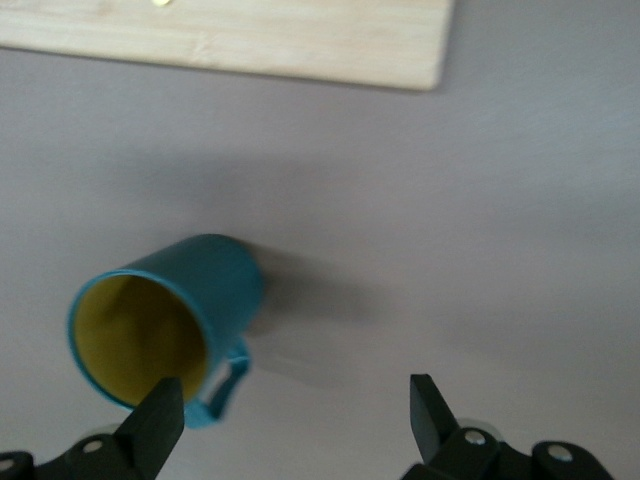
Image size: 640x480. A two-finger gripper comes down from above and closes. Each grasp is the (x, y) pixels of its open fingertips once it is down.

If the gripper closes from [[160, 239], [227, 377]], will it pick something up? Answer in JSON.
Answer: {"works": true}

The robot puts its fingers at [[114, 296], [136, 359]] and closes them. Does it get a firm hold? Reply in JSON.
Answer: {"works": false, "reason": "too_narrow"}

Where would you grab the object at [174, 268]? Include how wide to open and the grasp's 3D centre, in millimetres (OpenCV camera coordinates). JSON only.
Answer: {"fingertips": [[117, 259], [219, 377]], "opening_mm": 90, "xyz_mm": [-89, 45, 223]}

